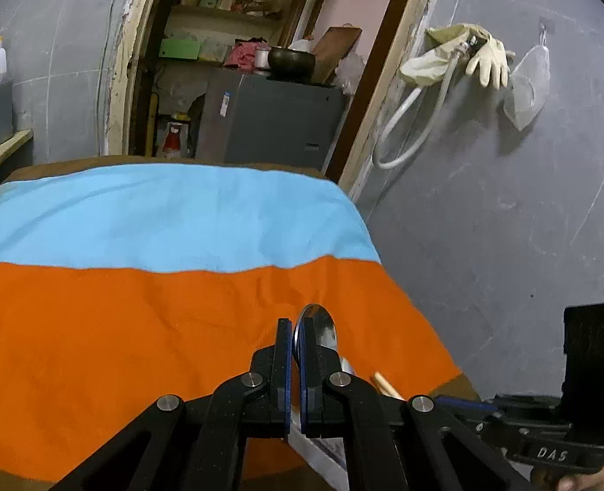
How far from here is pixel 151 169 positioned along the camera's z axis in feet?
0.823

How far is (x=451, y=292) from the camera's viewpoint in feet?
2.217

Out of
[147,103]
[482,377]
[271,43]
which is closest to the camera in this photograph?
[482,377]

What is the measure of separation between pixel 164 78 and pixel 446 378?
6.330 feet

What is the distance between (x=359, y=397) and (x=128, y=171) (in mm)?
289

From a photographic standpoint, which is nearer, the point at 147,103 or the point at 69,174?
the point at 69,174

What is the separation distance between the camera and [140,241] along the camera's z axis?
0.192m

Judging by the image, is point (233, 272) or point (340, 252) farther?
point (340, 252)

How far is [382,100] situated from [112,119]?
73.2cm

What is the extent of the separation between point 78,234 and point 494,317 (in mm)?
810

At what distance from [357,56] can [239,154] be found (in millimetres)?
619

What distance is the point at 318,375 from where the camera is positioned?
80 mm

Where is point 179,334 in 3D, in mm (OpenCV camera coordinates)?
(-77, 56, 149)

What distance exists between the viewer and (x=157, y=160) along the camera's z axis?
27.6 cm

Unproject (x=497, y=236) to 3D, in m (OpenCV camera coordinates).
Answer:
(0.498, -0.028, 0.551)

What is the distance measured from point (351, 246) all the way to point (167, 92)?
1.742 metres

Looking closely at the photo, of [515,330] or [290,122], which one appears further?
[290,122]

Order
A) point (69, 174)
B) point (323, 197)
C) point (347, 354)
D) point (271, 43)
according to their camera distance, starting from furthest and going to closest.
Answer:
point (271, 43), point (323, 197), point (69, 174), point (347, 354)

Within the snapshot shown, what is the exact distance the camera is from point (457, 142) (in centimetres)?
63.3

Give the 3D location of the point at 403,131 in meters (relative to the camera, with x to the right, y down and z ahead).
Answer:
(0.331, -0.371, 0.776)

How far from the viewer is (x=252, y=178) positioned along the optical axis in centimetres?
30.4

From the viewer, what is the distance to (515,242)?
0.504m

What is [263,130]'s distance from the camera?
98.0cm
